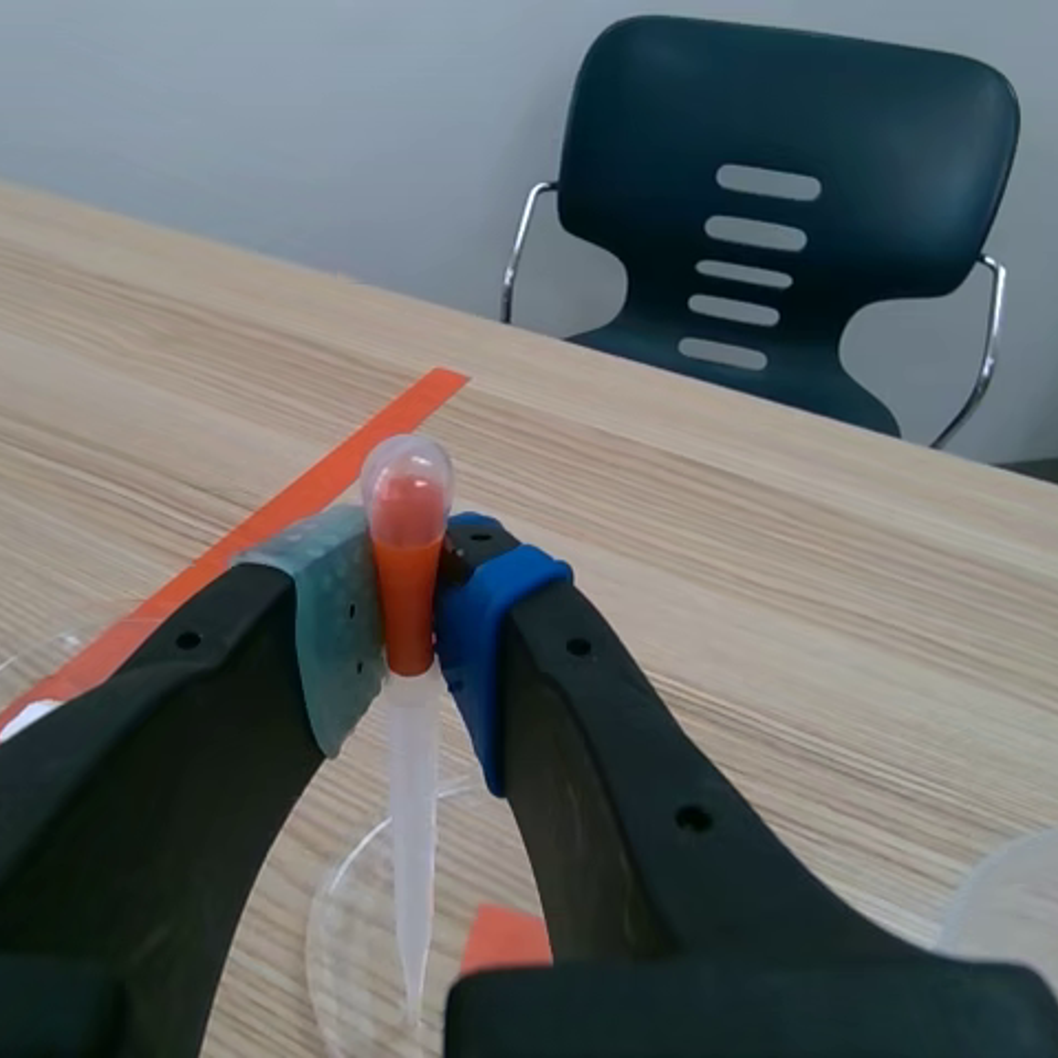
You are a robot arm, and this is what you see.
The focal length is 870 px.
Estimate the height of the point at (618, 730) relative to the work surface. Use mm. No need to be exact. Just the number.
153
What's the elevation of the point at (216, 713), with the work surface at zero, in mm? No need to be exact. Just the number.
146
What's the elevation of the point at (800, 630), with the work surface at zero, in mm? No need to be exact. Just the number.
0
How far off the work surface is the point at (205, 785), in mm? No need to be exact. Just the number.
141
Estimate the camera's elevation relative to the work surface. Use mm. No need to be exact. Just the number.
212
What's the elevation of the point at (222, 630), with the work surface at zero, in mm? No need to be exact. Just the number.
149
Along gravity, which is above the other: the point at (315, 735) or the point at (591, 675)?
point at (591, 675)
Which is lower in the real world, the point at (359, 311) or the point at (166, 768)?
point at (359, 311)
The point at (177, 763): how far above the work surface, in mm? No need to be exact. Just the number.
147
